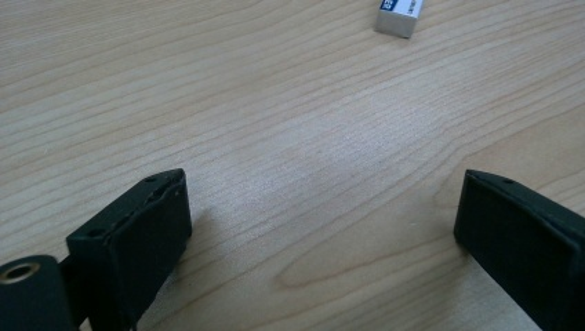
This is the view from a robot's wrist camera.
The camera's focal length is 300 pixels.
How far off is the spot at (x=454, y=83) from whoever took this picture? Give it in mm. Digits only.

130

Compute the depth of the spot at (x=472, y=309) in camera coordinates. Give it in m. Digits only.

0.089

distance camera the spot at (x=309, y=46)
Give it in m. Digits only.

0.140

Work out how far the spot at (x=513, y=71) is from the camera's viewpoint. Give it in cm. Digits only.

13.3

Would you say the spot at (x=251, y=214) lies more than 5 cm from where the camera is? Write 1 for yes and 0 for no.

1

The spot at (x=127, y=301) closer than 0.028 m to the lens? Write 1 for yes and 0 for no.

0

